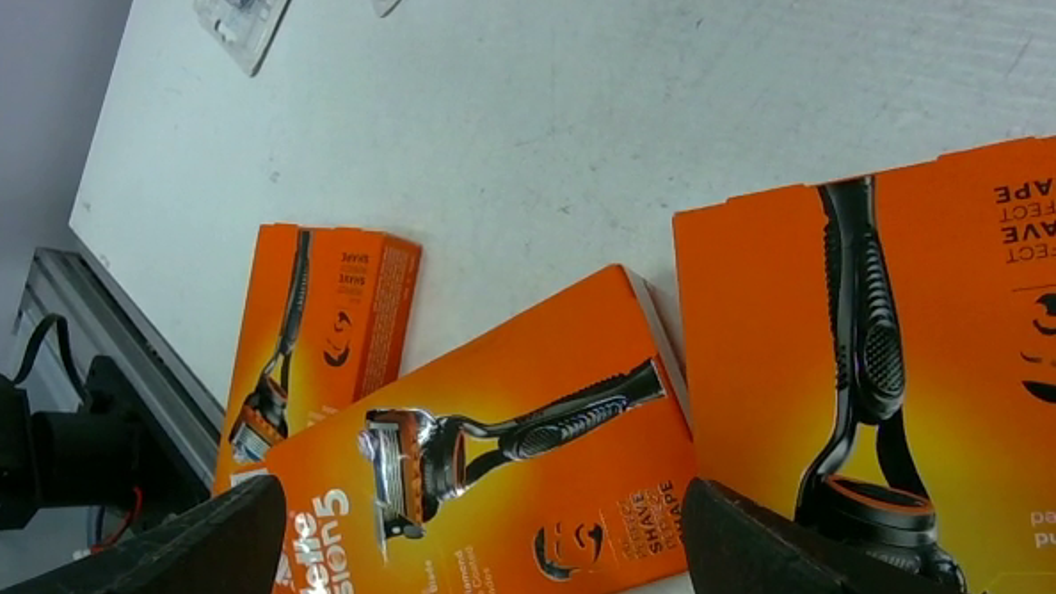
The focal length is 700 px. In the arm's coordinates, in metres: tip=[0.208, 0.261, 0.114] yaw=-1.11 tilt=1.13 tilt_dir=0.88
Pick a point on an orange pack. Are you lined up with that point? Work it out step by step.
Orange pack: pixel (496, 491)
Going straight down, the gripper lands at: (659, 476)
Offset right in the picture ≈ -0.058 m
Offset up in the picture ≈ -0.006 m
Picture right, in the arm's axes = (cos(yaw), sin(yaw)) = (cos(-1.11), sin(-1.11)) = (0.445, -0.896)
Picture up, in the arm's axes = (-sin(yaw), cos(yaw)) = (0.896, 0.445)
Move = offset right * picture right + offset up * picture up = -0.058 * (0.445, -0.896) + (-0.006) * (0.896, 0.445) = (-0.031, 0.049) m
Goal = tip + move = (0.208, 0.261) + (-0.031, 0.049) = (0.177, 0.310) m
Distance to move = sqrt((-0.031)^2 + 0.049^2) = 0.058 m
Lined up (within 0.02 m)? 0.058 >= 0.02, so no
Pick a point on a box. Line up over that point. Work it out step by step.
Box: pixel (872, 313)
Going straight down, the gripper lands at: (659, 476)
Offset right in the picture ≈ 0.062 m
Offset up in the picture ≈ 0.040 m
Picture right, in the arm's axes = (cos(yaw), sin(yaw)) = (cos(-1.11), sin(-1.11)) = (0.445, -0.896)
Picture up, in the arm's axes = (-sin(yaw), cos(yaw)) = (0.896, 0.445)
Move = offset right * picture right + offset up * picture up = 0.062 * (0.445, -0.896) + 0.040 * (0.896, 0.445) = (0.063, -0.038) m
Goal = tip + move = (0.208, 0.261) + (0.063, -0.038) = (0.271, 0.223) m
Distance to move = sqrt(0.063^2 + (-0.038)^2) = 0.074 m
Lined up before moving (within 0.02 m)? 0.074 >= 0.02, so no
